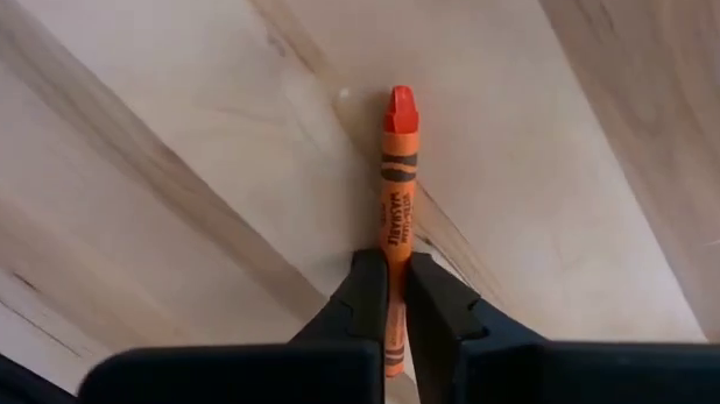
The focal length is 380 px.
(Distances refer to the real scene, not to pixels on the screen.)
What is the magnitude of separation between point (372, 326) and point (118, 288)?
8.3 cm

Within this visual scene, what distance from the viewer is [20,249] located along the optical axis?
0.331 feet

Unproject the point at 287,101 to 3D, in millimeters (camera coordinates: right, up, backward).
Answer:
(-16, 22, -85)

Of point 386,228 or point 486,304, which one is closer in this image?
point 486,304

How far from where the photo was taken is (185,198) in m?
0.10

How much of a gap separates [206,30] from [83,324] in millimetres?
94

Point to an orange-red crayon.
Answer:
[395,213]

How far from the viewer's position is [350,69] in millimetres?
82

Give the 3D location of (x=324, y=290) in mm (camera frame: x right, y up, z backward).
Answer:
(-10, -25, -107)

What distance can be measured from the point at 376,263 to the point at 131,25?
74mm

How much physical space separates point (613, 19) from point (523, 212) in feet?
0.15

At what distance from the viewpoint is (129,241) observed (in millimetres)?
100

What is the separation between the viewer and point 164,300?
10.8 cm

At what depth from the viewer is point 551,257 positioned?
10.3 centimetres

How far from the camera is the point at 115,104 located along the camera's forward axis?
85 millimetres

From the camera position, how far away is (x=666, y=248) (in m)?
0.10

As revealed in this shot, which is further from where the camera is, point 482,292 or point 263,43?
point 482,292

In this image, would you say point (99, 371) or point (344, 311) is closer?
point (99, 371)
